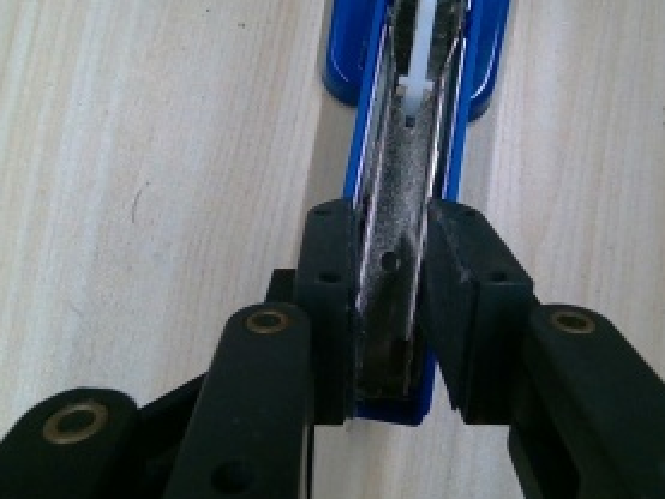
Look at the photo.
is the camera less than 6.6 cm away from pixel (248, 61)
No.
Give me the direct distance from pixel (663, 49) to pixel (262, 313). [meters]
Approximately 0.158 m.
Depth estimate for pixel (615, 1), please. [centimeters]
Approximately 16.0 cm.
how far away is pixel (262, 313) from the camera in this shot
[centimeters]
Approximately 7.6 cm.
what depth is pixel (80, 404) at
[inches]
Approximately 2.5 in.
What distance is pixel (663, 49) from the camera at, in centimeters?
Approximately 15.7 cm.
